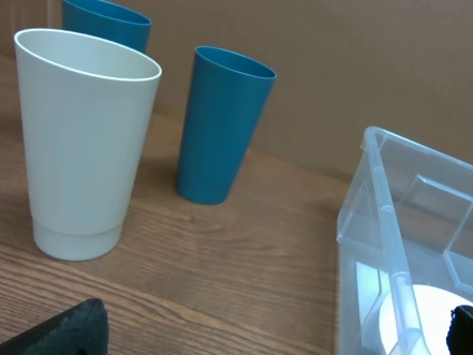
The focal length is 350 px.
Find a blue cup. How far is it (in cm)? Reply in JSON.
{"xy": [231, 86], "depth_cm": 34.0}
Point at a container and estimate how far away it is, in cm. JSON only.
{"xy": [455, 239], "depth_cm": 51.4}
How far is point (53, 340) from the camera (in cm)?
7.2
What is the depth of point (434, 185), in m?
0.48
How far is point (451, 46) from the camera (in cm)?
51.0
